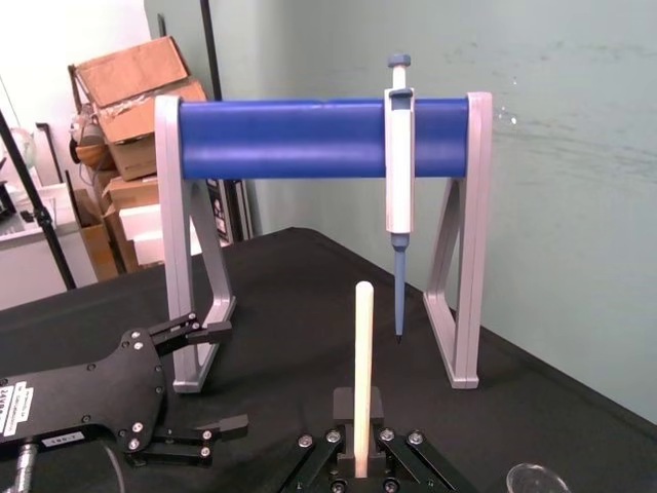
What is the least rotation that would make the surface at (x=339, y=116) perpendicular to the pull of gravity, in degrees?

68

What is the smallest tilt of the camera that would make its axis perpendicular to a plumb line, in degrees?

26

